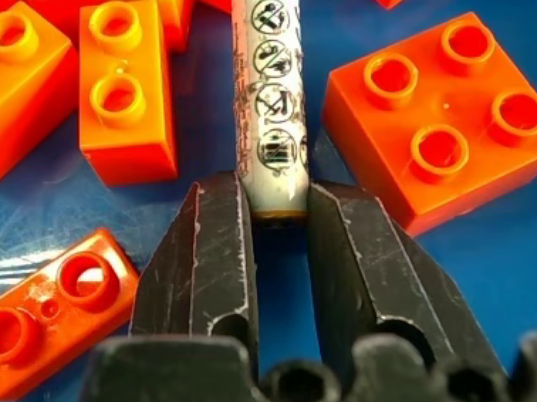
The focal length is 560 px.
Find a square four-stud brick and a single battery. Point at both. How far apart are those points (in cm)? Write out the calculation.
Square four-stud brick: pixel (442, 121), depth ≈ 9.5 cm
Single battery: pixel (267, 118), depth ≈ 10.5 cm
Gap in the image plane ≈ 2.9 cm
Depth gap = 10.5 - 9.5 = 1.0 cm
Distance = sqrt(gap in the image plane^2 + depth gap^2) = sqrt(2.9^2 + 1.0^2) = 3.1 cm
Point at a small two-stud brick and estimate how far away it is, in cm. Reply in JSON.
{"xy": [46, 311], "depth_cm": 9.5}
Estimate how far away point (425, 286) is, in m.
0.070
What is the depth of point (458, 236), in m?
0.106
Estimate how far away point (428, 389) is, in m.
0.056
